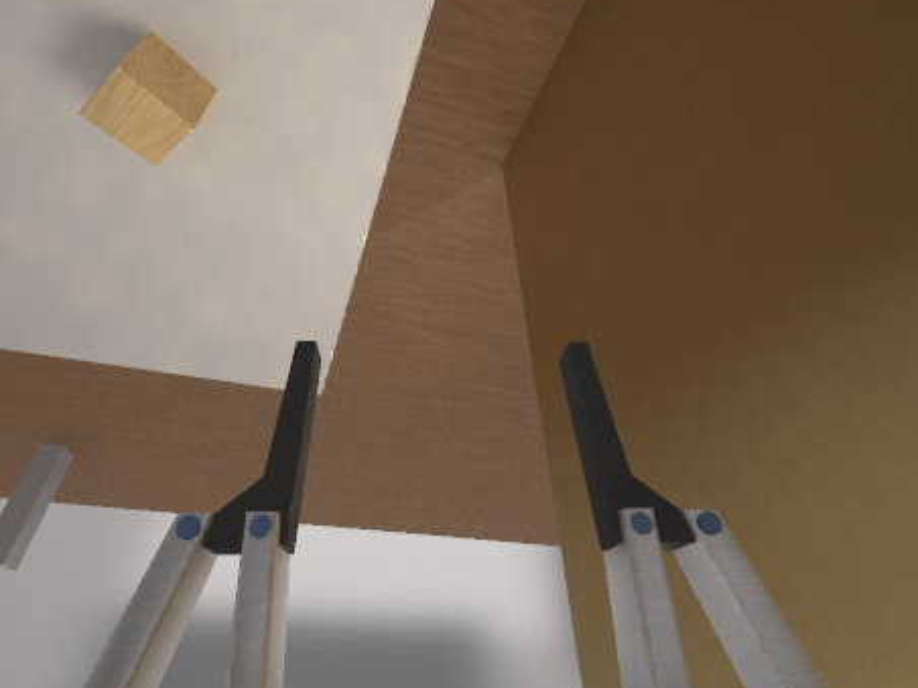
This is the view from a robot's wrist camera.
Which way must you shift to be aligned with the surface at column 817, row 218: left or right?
right

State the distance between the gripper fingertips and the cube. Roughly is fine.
roughly 25 cm

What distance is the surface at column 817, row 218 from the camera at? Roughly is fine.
roughly 39 cm

